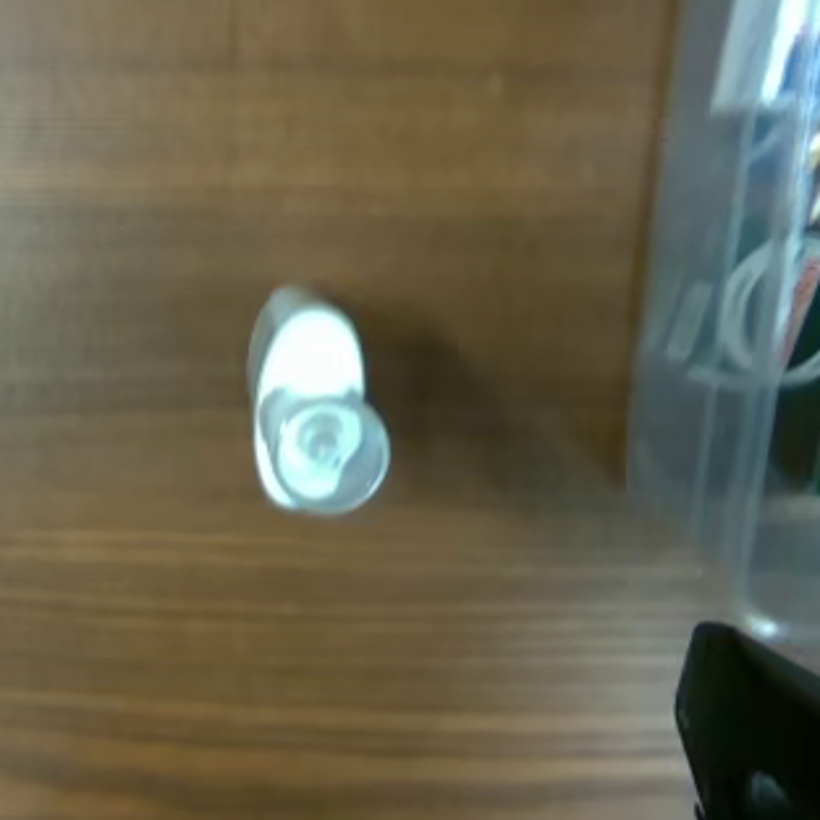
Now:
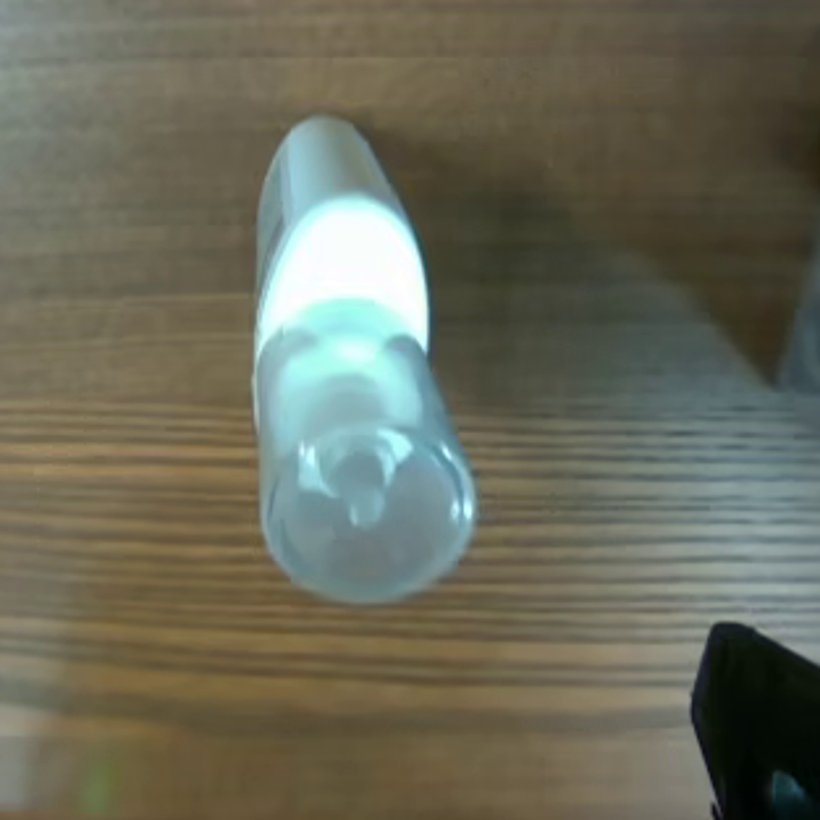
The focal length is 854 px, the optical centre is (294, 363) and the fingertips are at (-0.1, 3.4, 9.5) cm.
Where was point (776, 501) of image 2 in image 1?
[641, 582]
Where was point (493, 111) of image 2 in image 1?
[408, 285]
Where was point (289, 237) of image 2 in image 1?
[277, 334]
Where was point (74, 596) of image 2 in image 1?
[86, 669]
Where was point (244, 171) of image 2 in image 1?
[237, 323]
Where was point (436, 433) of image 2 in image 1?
[375, 424]
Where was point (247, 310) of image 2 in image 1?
[242, 411]
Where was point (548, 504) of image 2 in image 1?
[468, 585]
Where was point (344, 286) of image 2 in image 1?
[313, 369]
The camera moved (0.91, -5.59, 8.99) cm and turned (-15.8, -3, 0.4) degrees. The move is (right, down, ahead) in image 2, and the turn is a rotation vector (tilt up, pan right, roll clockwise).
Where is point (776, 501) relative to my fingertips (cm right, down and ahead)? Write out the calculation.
Same point in image 1: (641, 582)
Lens distortion: small
With the camera's turn undone = (641, 582) rotated by (15.8, 3, -0.4) degrees = (683, 341)
Shift in y = 341 - 501 = -160 px
Pixels from centre = 341 - 363 = -22 px
Depth = (focal length * move down - pixels from centre * move ahead) / shift = (854 * (-5.59) - (-22) * 8.99) / (-160) = (-4773.86 - (-197.78)) / (-160) = -4576.08 / (-160) = 28.6 cm
Right of the camera: about 16.3 cm
Down from the camera: about 4.7 cm
From the fingertips = (right, down, depth) - fingertips = (16.3, 4.7, 28.6) - (-0.1, 3.4, 9.5) = (16.4, 1.3, 19.1) cm
Would closing now pinch that exact spot? no
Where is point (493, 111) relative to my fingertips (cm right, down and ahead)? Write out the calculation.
Same point in image 1: (408, 285)
Lens distortion: small
With the camera's turn undone = (408, 285) rotated by (15.8, 3, -0.4) degrees = (462, 32)
Shift in y = 32 - 111 = -79 px
Pixels from centre = 32 - 363 = -331 px
Depth = (focal length * move down - pixels from centre * move ahead) / shift = (854 * (-5.59) - (-331) * 8.99) / (-79) = (-4773.86 - (-2975.69)) / (-79) = -1798.17 / (-79) = 22.8 cm
Right of the camera = (x - centre x) * depth / focal length = (493 - 294) * 22.8 / 854 = 5.3 cm
Down from the camera = (y - centre y) * depth / focal length = (111 - 363) * 22.8 / 854 = -6.7 cm
From the fingertips = (right, down, depth) - fingertips = (5.3, -6.7, 22.8) - (-0.1, 3.4, 9.5) = (5.4, -10.1, 13.3) cm
Would closing now pinch that exact spot? no
